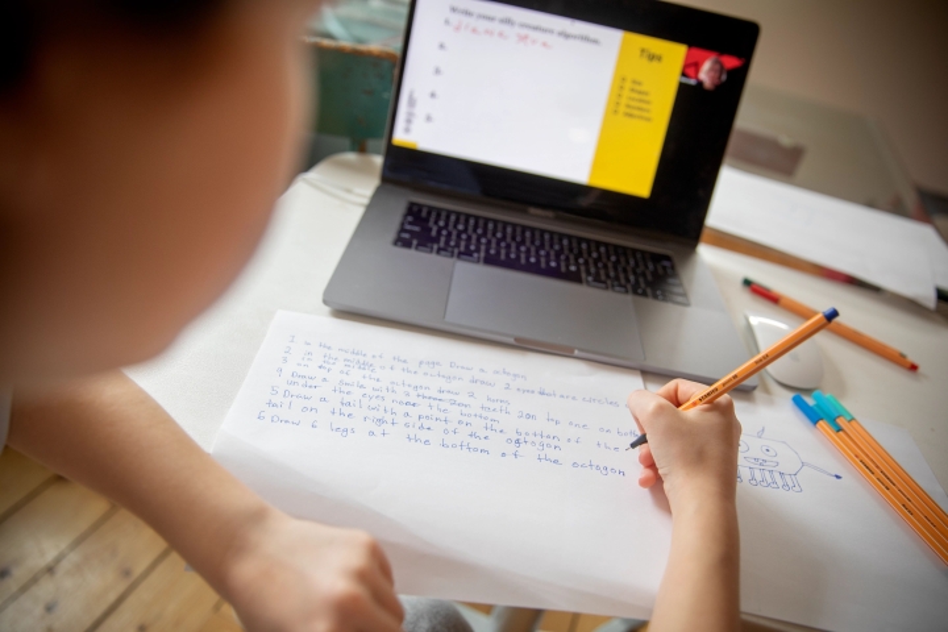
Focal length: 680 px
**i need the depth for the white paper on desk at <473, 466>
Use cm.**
41.0

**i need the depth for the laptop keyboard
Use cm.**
60.0

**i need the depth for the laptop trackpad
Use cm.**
53.1

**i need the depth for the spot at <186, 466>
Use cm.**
37.1

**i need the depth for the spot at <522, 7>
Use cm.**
59.2

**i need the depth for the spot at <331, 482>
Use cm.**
38.3

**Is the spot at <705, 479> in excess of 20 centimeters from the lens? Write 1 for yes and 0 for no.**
1

